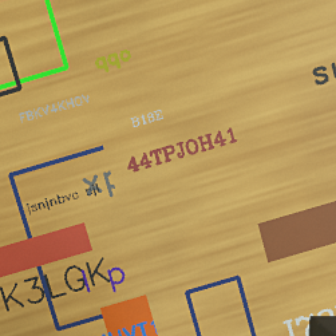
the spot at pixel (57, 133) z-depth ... 22.5 cm
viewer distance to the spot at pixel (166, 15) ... 22.9 cm
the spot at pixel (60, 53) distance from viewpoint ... 22.2 cm
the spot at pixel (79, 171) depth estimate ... 22.9 cm
